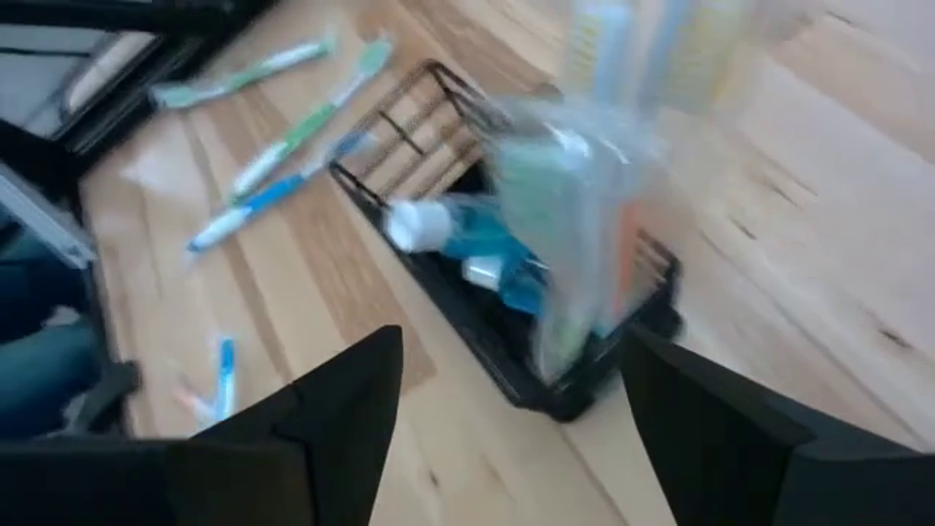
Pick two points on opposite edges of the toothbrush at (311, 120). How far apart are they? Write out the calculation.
Actual span ≈ 18.3 cm
Endpoints: (233, 201), (389, 41)
Span in pixels = sqrt((389 - 233)^2 + (201 - 41)^2) = 223 px
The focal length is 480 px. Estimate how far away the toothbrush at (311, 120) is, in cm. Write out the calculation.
Depth = focal length * actual span / span in pixels = 480 * 18.3 / 223 = 39.4 cm
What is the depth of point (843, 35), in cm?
25.9
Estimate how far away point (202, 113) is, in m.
0.45
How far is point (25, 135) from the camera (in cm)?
44.8
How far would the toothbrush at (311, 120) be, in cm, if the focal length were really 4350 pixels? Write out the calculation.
Depth = focal length * actual span / span in pixels = 4350 * 18.3 / 223 = 357.0 cm
